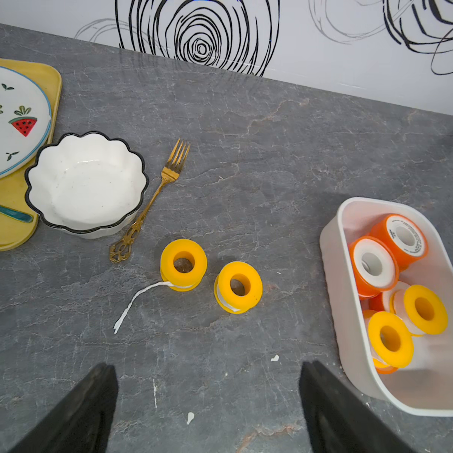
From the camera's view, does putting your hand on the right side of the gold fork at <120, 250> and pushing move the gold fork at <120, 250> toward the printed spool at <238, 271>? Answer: no
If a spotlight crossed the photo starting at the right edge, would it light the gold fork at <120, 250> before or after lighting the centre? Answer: after
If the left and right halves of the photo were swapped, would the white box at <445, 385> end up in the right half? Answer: no
